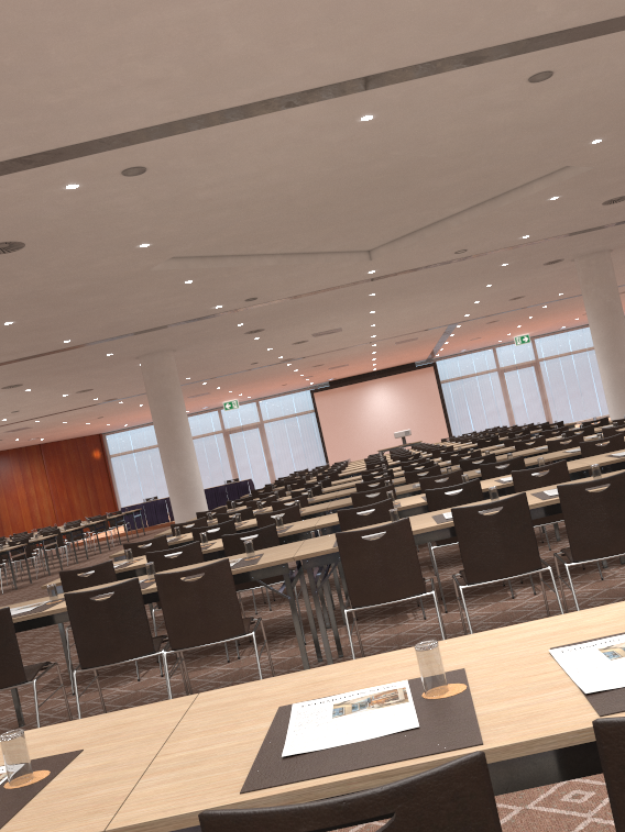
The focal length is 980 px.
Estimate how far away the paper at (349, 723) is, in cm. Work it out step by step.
Edge pixels: (286, 732), (414, 705)
Actual size ≈ 28.9 cm
Size in the image = √((414 - 286)² + (732 - 705)²) = 131 px
Depth = focal length × actual size / size in the image = 980 × 28.9 / 131 = 216.2 cm
